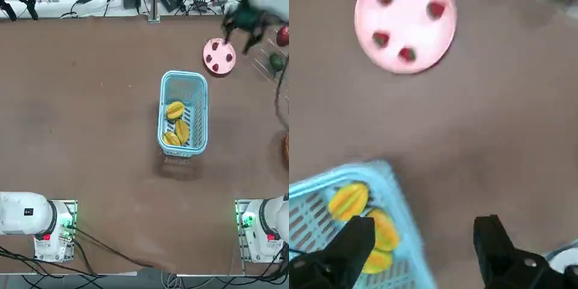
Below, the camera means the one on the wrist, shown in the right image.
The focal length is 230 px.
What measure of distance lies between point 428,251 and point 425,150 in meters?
0.269

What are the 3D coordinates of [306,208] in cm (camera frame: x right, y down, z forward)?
(-25.8, 13.1, 47.9)

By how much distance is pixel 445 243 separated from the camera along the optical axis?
0.594 m

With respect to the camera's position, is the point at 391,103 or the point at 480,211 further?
the point at 480,211

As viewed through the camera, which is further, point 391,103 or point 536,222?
point 536,222

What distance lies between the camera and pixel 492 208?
57.5 cm

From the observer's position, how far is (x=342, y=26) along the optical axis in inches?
19.18

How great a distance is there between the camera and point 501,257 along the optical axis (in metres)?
0.095

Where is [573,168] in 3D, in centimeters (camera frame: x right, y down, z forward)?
(34.3, 5.8, 55.5)

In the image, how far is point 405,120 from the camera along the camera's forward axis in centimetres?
52.9

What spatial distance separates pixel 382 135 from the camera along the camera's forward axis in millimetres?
536

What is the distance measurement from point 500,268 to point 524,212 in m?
0.538

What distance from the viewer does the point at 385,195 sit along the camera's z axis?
1.221 ft

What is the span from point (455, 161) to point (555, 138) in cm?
24.5

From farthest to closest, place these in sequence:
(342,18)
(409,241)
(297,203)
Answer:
(342,18) → (297,203) → (409,241)

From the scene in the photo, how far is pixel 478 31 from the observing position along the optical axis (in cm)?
49.2

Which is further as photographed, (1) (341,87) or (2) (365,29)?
(1) (341,87)

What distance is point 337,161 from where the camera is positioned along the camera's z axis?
54.7 centimetres

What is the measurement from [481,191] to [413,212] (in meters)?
0.176

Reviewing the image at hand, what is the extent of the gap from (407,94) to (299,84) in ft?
0.768

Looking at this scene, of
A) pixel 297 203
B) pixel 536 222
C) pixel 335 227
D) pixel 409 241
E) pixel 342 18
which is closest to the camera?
pixel 409 241

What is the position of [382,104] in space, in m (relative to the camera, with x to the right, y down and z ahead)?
(-0.114, -0.087, 0.522)

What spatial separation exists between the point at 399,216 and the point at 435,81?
0.295 m
